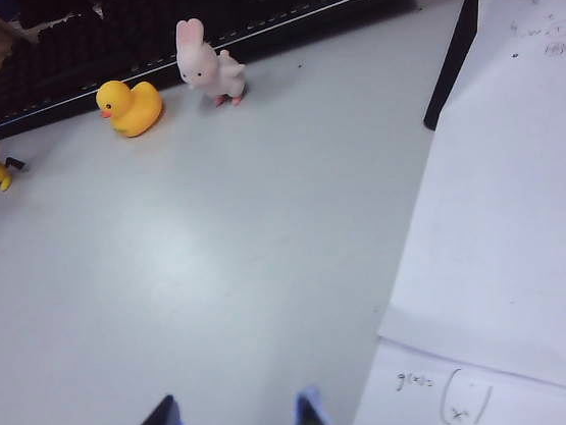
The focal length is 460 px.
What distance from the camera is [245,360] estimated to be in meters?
0.219

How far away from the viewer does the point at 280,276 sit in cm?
24.5

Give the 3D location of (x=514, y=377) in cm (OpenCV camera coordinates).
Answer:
(8.8, 6.3, 17.7)

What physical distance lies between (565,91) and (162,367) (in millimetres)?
267

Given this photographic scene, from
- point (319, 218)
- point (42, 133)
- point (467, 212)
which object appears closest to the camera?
point (467, 212)

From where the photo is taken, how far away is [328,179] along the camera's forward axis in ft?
0.924

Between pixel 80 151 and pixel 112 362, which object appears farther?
pixel 80 151

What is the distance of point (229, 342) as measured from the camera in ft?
0.749

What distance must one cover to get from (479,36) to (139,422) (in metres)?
0.314

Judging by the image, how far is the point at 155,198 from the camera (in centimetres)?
32.6

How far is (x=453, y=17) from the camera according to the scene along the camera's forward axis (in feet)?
1.154

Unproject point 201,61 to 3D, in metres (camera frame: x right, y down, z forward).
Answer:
(-0.058, -0.108, 0.335)

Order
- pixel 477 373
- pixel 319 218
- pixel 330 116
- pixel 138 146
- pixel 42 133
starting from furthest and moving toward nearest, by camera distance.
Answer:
pixel 42 133 → pixel 138 146 → pixel 330 116 → pixel 319 218 → pixel 477 373

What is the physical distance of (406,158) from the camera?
27.2 cm

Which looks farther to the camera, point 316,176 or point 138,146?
point 138,146

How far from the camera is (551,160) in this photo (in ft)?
0.780

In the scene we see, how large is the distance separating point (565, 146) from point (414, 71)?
0.117 metres

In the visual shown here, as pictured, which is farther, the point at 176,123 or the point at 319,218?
the point at 176,123

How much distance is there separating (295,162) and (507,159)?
0.406 ft

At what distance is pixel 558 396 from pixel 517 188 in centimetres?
10.4

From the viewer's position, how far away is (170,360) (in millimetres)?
233

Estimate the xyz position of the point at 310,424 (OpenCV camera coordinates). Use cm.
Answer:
(0.5, 3.9, 8.5)

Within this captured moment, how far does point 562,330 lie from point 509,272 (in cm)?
3.2
